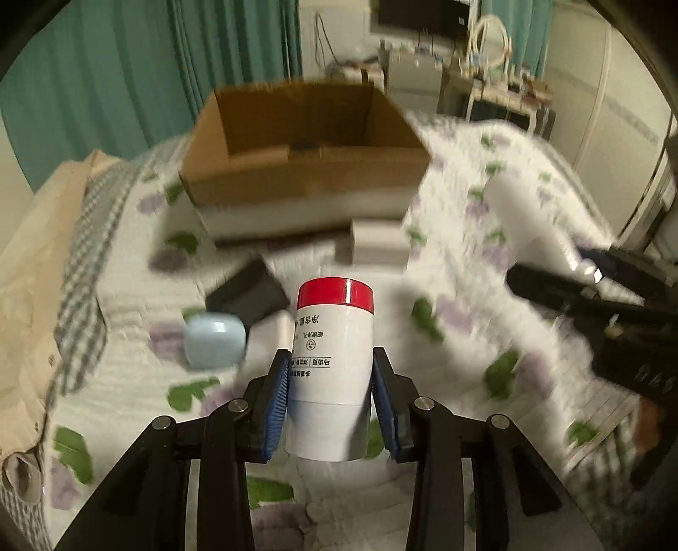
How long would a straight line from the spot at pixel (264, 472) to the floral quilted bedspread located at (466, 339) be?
184 mm
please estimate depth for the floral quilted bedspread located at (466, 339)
197 mm
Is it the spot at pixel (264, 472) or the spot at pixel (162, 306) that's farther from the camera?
the spot at pixel (162, 306)
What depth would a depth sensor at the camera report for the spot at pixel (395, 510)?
104 mm
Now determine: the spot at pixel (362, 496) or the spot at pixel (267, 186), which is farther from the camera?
the spot at pixel (267, 186)
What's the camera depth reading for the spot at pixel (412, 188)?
230 mm
